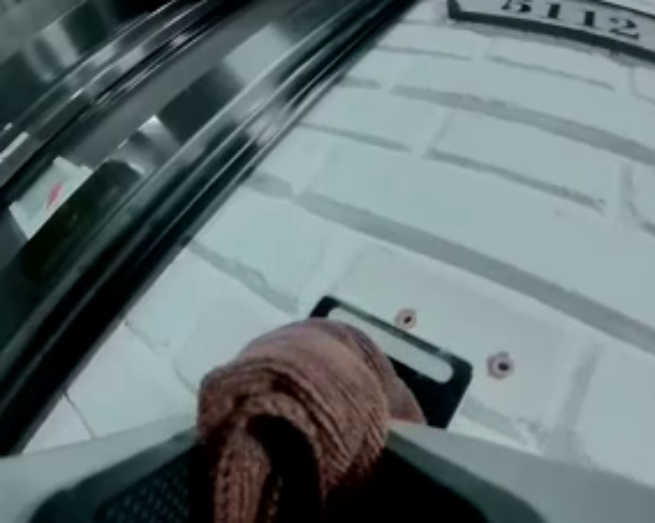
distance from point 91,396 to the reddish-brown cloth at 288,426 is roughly 175 mm
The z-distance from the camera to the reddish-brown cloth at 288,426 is 74 mm.
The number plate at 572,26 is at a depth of 257 mm.
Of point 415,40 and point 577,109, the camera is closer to point 577,109.
